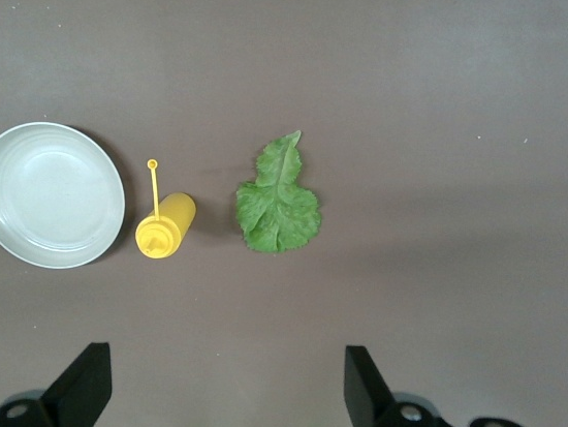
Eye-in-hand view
Question: I need to know which of the yellow bottle and the leaf is closer to the gripper fingertips. Use a full sentence.
Answer: Of the yellow bottle and the leaf, the one the claw is nearest to is the yellow bottle.

